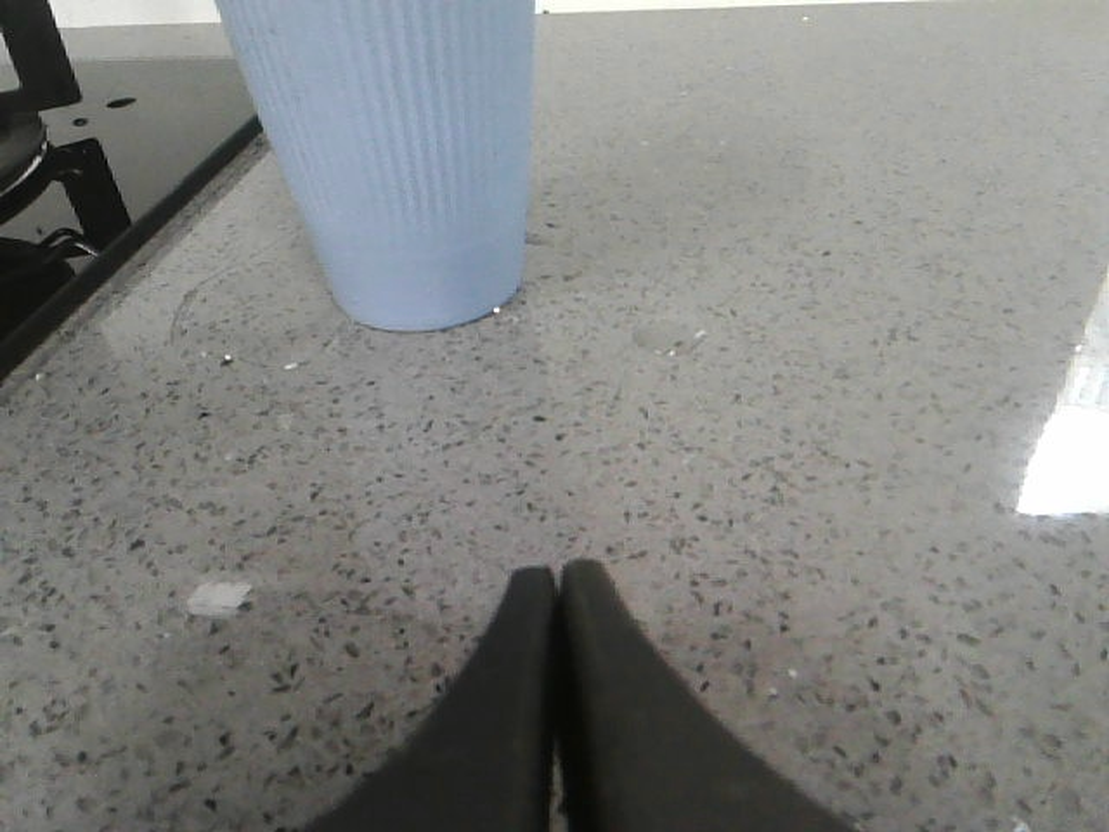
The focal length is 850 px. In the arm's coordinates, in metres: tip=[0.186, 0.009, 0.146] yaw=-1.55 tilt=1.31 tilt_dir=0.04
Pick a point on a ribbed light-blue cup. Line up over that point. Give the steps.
Ribbed light-blue cup: pixel (399, 156)
Going straight down, the gripper lands at: (581, 750)
Gap right in the picture: about -0.034 m
Gap up in the picture: about 0.117 m
Picture right, in the arm's axes = (cos(yaw), sin(yaw)) = (cos(-1.55), sin(-1.55)) = (0.021, -1.000)
Picture up, in the arm's axes = (-sin(yaw), cos(yaw)) = (1.000, 0.021)
Move = gap right * picture right + gap up * picture up = -0.034 * (0.021, -1.000) + 0.117 * (1.000, 0.021) = (0.116, 0.036) m
New position = tip + move = (0.186, 0.009) + (0.116, 0.036) = (0.302, 0.045) m
Length of the move = sqrt(0.116^2 + 0.036^2) = 0.121 m
Already lined up (within 0.02 m)? 0.121 >= 0.02, so no
